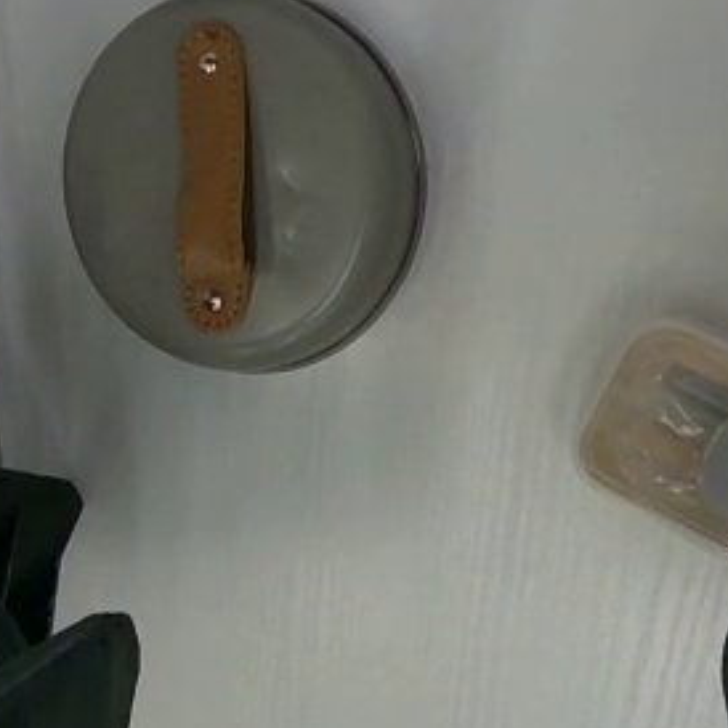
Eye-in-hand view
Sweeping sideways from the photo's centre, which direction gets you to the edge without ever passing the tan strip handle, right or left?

right

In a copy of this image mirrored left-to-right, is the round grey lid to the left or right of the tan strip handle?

left

